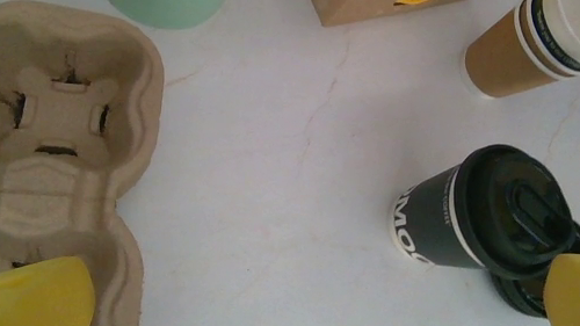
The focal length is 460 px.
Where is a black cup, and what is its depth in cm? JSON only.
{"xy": [493, 212], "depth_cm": 28.1}
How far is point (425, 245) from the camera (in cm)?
33.9
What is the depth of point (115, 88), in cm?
28.6
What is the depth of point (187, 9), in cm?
34.6
